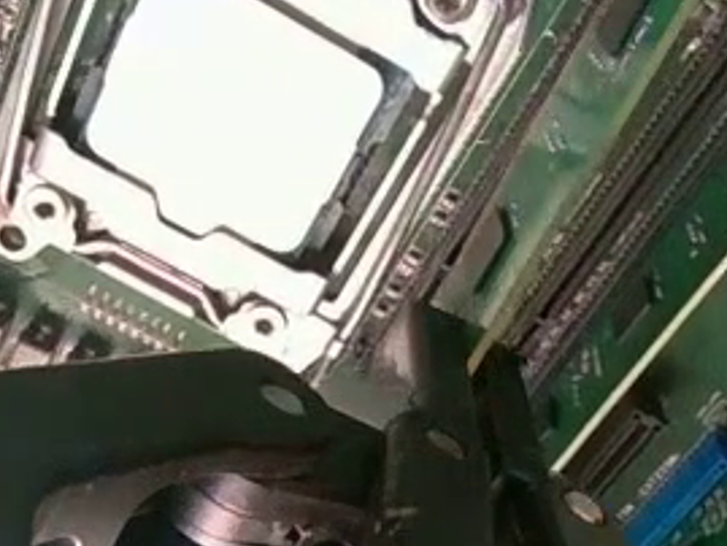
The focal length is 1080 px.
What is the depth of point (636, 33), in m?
0.18
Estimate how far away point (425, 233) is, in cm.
20.1
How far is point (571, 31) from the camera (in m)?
0.18
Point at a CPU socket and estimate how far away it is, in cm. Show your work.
Location: (263, 66)
Endpoints: (43, 7), (458, 155)
Size in the image = √((458 − 43)² + (155 − 7)²) = 441 px
Actual size ≈ 7.6 cm
Distance from the camera = focal length × actual size / size in the image = 1080 × 7.6 / 441 = 18.6 cm
